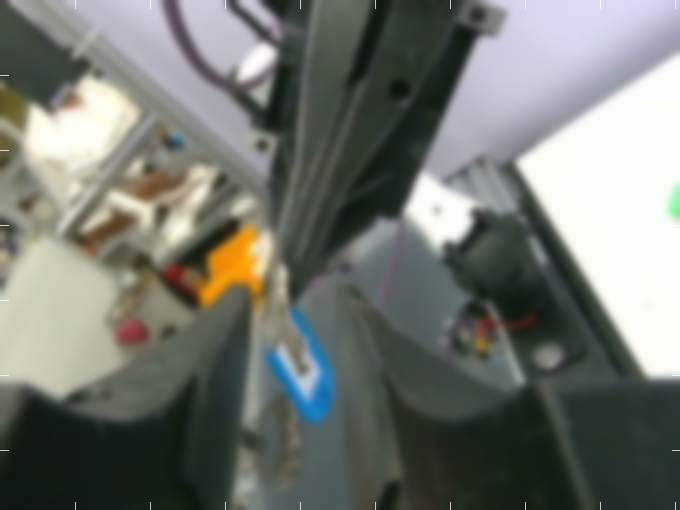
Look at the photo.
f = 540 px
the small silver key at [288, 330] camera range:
164 millimetres
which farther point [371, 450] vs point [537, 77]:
point [537, 77]
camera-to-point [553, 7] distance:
714 millimetres
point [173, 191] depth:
1510 millimetres
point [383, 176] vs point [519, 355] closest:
point [383, 176]
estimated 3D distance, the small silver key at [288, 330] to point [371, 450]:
91 millimetres
